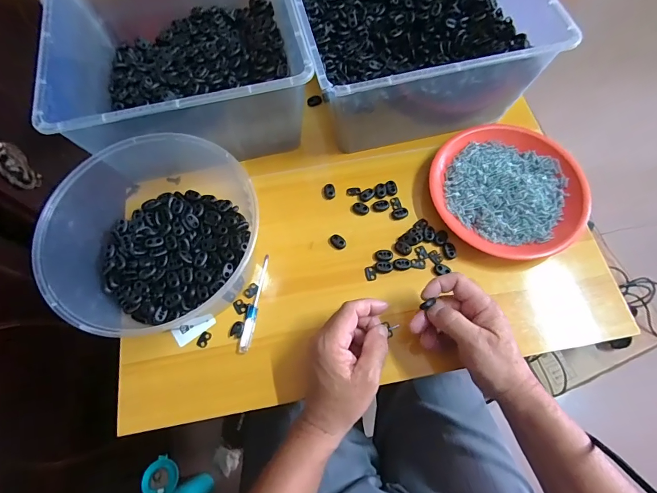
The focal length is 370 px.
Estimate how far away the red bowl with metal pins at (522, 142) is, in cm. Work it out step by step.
Edge pixels: (429, 191), (590, 191)
True span across the line of sight: about 20.9 cm
Span in the image = 590 - 429 = 161 px
Distance = focal length * true span / span in the image = 370 * 20.9 / 161 = 48.0 cm
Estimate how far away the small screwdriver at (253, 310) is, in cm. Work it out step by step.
Edge pixels: (266, 254), (242, 353)
True span across the line of sight: about 12.3 cm
Span in the image = sqrt((266 - 242)^2 + (353 - 254)^2) = 102 px
Distance = focal length * true span / span in the image = 370 * 12.3 / 102 = 44.6 cm
